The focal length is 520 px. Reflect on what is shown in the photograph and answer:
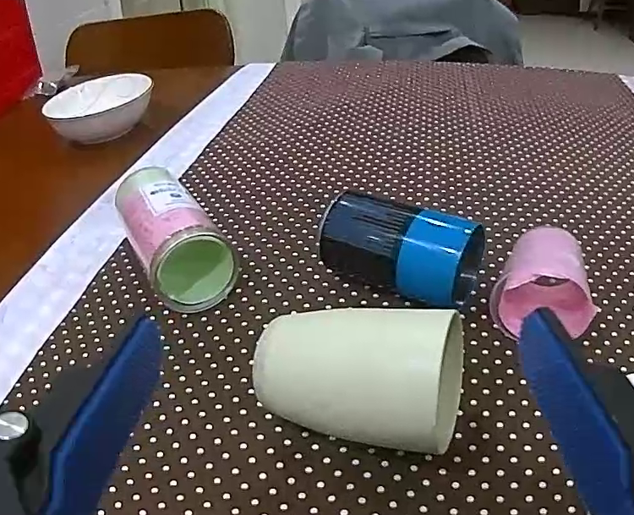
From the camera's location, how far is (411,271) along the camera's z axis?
1.161 feet

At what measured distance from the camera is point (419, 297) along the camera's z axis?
0.36 metres

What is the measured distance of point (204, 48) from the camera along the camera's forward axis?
39.90 inches

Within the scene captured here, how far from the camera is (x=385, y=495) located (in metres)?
0.27

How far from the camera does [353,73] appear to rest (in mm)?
807

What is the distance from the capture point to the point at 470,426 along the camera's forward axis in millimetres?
297

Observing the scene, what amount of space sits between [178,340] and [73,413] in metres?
0.30

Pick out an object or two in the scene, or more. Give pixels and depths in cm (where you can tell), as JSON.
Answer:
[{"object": "pink cup", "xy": [545, 290], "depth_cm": 34.7}, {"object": "pale green cup", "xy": [357, 391], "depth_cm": 25.9}, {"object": "blue band", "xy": [410, 249]}, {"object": "brown dotted tablecloth", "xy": [418, 139], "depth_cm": 60.9}, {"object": "white bowl", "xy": [97, 106]}, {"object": "pink-and-green cup", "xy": [177, 239], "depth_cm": 37.5}]

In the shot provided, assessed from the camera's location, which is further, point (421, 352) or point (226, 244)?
point (226, 244)

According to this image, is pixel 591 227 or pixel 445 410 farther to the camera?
pixel 591 227

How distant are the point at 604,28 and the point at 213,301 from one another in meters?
4.33

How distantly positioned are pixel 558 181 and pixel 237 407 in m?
0.40

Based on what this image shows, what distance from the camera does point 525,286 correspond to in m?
0.36

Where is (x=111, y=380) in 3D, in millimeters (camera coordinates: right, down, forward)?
(-41, 26, 98)

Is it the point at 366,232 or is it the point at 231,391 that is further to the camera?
the point at 366,232

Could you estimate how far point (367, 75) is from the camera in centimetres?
80.3

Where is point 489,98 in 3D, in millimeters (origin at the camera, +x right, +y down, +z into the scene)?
(250, -224, 695)

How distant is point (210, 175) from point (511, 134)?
0.37 meters
